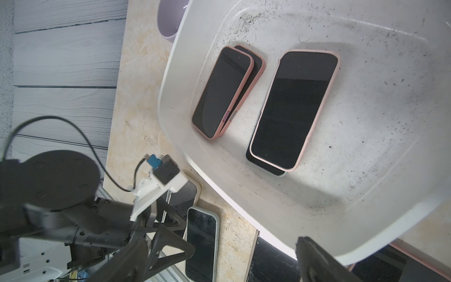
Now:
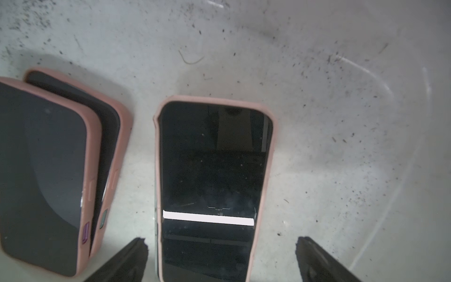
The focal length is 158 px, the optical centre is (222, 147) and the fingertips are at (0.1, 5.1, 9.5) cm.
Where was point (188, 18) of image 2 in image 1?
[307, 22]
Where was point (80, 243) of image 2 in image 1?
[222, 121]
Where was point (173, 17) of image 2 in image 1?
[300, 23]
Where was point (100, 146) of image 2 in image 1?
[249, 76]
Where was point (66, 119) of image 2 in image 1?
[244, 60]
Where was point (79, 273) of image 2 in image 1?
[213, 137]
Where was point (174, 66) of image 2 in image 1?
[293, 43]
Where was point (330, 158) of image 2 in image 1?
[381, 95]
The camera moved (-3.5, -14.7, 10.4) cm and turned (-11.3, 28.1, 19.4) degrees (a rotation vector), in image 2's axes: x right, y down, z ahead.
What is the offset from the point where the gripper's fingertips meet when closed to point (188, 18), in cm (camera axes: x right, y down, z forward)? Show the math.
Match in image 1: (307, 22)
Lens distortion: small, but non-square pixels can throw off triangulation
Depth by eye: about 10.1 cm
Right of the camera: about -2.2 cm
Down from the camera: about -7.7 cm
Offset = (right, down, depth) - fingertips = (-2.2, -7.7, 10.1) - (0.1, 5.1, 9.5) = (-2.3, -12.8, 0.6) cm
Between the fingers? no
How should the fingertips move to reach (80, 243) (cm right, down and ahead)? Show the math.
Match in image 1: (222, 121)
Lens distortion: small, but non-square pixels can throw off triangulation
Depth by eye: about 13.1 cm
Right of the camera: about -11.8 cm
Down from the camera: about 7.4 cm
Offset = (right, down, depth) - fingertips = (-11.8, 7.4, 13.1) - (0.1, 5.1, 9.5) = (-11.9, 2.3, 3.6) cm
Between the fingers? no
